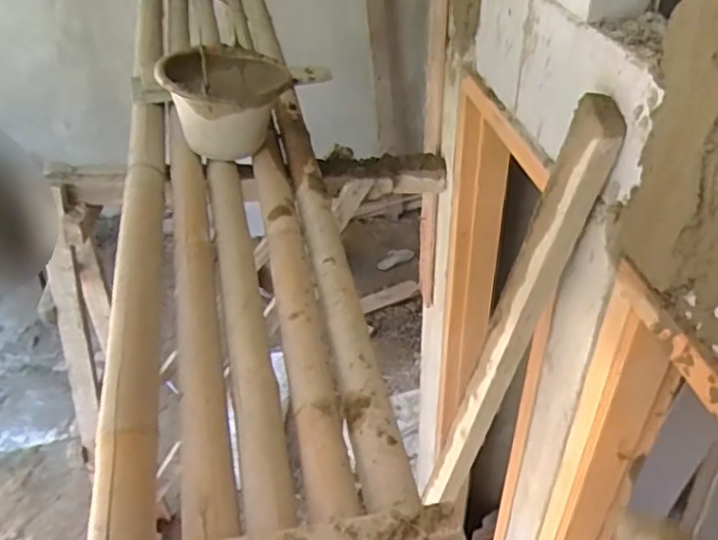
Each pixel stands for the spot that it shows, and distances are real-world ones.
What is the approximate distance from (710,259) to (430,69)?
99.5 centimetres

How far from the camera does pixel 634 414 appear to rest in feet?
2.859

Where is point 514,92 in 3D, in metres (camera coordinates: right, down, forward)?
(0.258, -0.294, 1.057)

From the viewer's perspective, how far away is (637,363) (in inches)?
31.52

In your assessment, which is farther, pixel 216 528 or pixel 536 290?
pixel 536 290

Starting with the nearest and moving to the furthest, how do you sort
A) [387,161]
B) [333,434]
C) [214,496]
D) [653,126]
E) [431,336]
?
1. [653,126]
2. [214,496]
3. [333,434]
4. [387,161]
5. [431,336]

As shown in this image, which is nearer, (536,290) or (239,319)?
(536,290)

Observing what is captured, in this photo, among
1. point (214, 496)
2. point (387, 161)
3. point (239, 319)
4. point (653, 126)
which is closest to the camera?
point (653, 126)

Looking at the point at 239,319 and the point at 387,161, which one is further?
the point at 387,161

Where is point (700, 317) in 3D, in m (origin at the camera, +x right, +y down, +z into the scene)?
(0.341, 0.047, 0.636)

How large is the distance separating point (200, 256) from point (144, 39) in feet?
4.487

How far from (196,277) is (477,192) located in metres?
0.676

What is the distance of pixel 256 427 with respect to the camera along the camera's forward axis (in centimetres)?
82.8

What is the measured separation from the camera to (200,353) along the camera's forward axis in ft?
3.058

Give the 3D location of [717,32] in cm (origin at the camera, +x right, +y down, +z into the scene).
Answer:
(30.9, -20.4, 54.9)

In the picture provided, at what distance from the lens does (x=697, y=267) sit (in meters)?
0.626

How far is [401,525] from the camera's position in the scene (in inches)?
26.95

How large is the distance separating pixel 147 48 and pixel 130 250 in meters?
1.245

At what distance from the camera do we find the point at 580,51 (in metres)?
0.821

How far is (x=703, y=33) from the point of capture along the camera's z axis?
0.568 m

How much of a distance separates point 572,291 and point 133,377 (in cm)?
60.8

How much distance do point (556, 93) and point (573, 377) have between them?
0.408 meters

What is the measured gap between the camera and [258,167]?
55.71 inches
